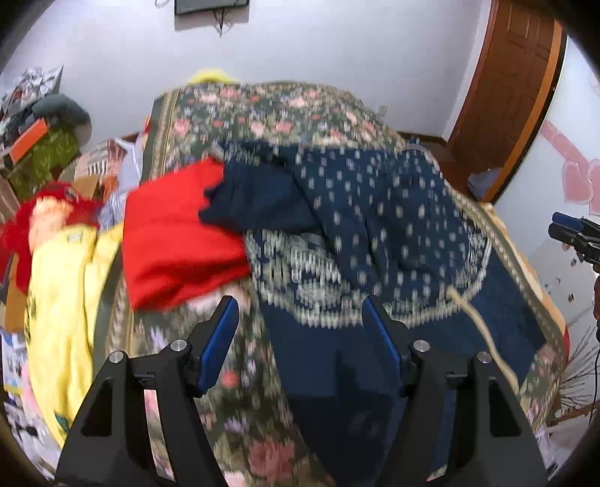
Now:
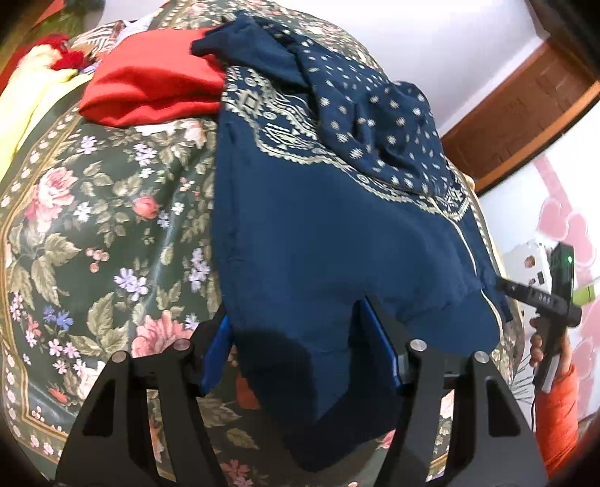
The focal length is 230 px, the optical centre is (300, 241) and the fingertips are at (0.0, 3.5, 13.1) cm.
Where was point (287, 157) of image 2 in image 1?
[323, 324]
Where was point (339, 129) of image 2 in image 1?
[357, 264]
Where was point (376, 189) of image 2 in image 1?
[399, 313]
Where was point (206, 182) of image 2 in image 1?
[268, 351]
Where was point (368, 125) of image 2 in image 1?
[382, 241]
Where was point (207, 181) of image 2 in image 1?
[269, 350]
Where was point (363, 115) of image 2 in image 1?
[375, 232]
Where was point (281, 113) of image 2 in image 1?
[305, 265]
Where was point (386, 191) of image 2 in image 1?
[408, 311]
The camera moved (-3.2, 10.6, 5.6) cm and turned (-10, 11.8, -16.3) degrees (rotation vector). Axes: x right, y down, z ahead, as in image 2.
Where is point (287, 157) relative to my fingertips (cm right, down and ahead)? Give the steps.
Same point in image 1: (323, 324)
Lens distortion: small
With the camera's turn undone = (323, 324) rotated by (10, -11.8, 16.3) degrees = (258, 278)
Parallax in y = 278 − 157 = 121 px
Pixels from centre = 278 − 241 = 37 px
Depth = (focal length × move down − pixels from centre × move ahead) / parallax = (230 × 10.6 − 37 × 5.6) / 121 = (2438 − 207.2) / 121 = 2230.8 / 121 = 18.4 cm
Right of the camera ≈ -1.1 cm
Down from the camera ≈ -7.0 cm
Offset = (right, down, depth) − fingertips = (-1.1, -7.0, 18.4) − (0.0, 3.5, 13.1) = (-1.1, -10.5, 5.3) cm
Would the fingertips close on that exact spot? no
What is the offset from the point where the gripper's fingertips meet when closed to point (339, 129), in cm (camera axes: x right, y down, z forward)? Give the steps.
Same point in image 1: (357, 264)
Lens distortion: too large to triangulate
Depth ≈ 21.3 cm
Right of the camera ≈ 4.0 cm
Down from the camera ≈ -11.5 cm
Offset = (right, down, depth) − fingertips = (4.0, -11.5, 21.3) − (0.0, 3.5, 13.1) = (4.0, -15.0, 8.2) cm
Would the fingertips close on that exact spot? no
